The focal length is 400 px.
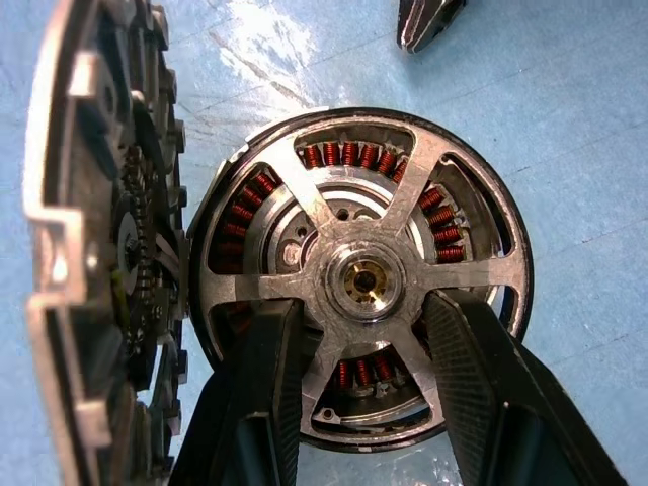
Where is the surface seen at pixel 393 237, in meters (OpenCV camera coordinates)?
(0.016, -0.002, 0.091)

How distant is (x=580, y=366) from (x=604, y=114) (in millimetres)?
91

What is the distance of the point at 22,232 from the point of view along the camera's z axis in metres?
0.161

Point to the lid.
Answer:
[90,253]

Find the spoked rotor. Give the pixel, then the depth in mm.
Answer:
(365,278), 91 mm

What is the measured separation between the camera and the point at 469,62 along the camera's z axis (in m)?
0.150

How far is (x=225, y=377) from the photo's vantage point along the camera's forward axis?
6.6cm

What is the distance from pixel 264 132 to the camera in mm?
99

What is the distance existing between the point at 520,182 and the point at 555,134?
22 mm

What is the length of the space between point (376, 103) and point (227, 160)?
0.077 m

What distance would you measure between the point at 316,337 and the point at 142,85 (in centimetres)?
6.4

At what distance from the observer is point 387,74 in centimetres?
15.3

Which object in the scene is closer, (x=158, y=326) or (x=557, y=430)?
(x=557, y=430)

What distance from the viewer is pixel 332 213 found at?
0.307 feet

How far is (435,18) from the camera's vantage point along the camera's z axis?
0.133m

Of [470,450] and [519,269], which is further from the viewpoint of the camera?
[519,269]

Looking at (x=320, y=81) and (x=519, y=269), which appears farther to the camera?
(x=320, y=81)

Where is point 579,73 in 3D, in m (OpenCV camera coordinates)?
(0.095, -0.065, 0.146)

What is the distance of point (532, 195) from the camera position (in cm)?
14.4
